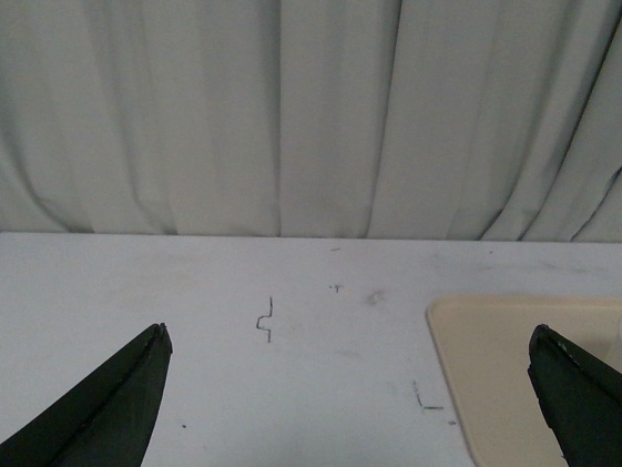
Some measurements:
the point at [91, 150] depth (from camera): 520 mm.
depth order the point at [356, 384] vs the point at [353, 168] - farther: The point at [353, 168].
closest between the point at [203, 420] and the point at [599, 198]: The point at [203, 420].
